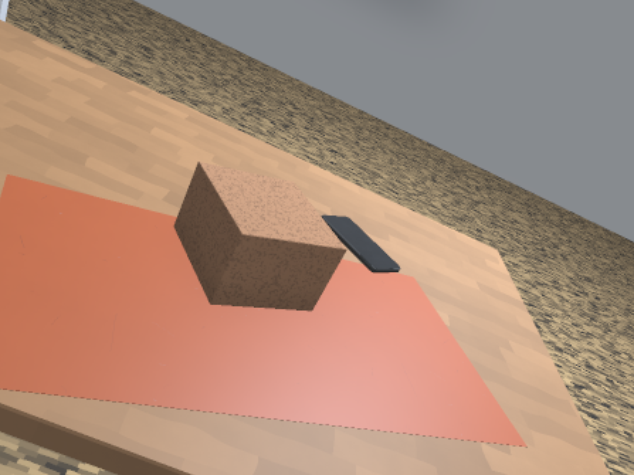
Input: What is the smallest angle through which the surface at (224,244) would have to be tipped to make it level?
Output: 90°
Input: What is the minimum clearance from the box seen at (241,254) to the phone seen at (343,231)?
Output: 15 cm
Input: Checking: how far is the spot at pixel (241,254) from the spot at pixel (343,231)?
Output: 36 cm
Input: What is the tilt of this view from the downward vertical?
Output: 66°
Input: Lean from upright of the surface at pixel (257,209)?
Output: 90°
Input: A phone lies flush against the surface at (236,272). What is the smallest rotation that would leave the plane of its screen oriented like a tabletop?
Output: 90°
